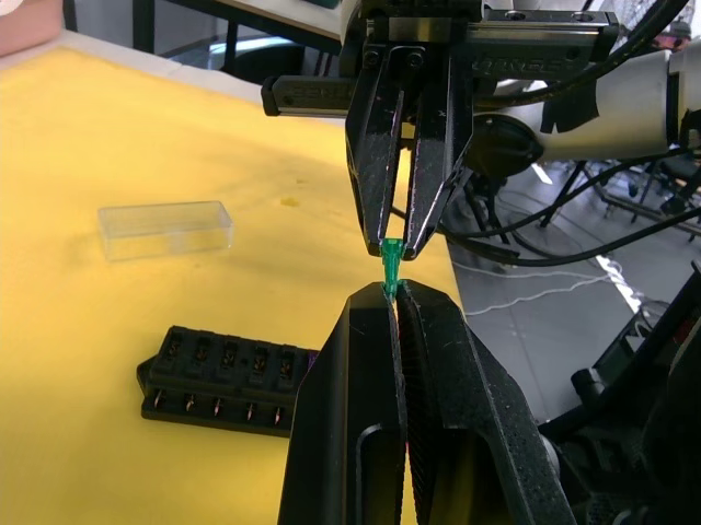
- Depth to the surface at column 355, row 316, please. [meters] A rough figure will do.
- 0.08 meters
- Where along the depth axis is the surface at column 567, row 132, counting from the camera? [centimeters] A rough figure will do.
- 24 centimeters
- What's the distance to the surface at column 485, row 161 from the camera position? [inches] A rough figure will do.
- 10 inches
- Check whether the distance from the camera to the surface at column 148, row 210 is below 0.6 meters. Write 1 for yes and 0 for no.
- 1
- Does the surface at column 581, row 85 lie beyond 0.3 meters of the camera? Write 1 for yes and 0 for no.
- 0
